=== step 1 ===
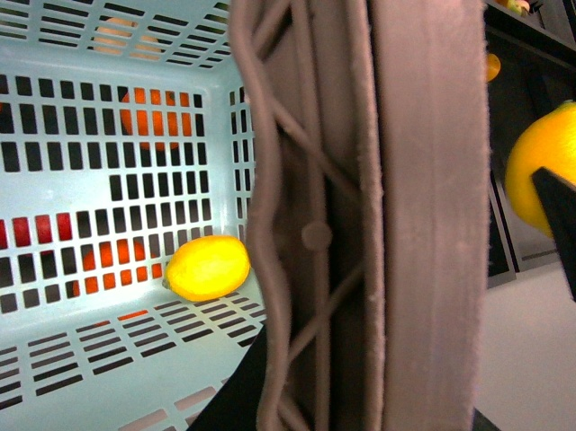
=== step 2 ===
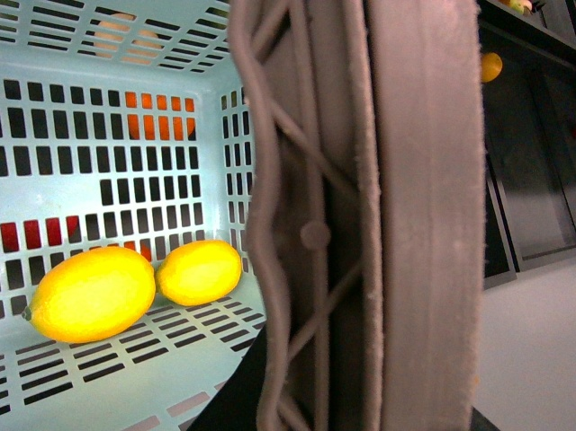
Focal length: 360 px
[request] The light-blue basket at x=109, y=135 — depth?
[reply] About 29.8 centimeters
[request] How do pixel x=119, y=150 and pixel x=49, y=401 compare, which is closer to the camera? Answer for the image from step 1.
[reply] Pixel x=49, y=401
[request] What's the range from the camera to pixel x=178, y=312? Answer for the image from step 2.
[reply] About 30.7 centimeters
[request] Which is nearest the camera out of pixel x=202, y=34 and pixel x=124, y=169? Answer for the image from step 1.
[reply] Pixel x=202, y=34
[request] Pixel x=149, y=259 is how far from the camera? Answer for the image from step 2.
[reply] About 31.8 centimeters
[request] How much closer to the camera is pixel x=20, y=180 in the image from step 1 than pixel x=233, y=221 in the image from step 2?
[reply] 7.9 centimeters
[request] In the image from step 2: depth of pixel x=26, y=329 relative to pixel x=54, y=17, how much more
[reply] About 5.6 centimeters
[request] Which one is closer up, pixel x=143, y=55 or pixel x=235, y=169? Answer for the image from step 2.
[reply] Pixel x=143, y=55
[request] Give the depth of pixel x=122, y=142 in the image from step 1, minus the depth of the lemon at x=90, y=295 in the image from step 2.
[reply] 5.9 centimeters
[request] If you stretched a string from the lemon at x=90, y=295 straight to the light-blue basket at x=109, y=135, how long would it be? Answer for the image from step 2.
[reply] About 13.5 centimeters
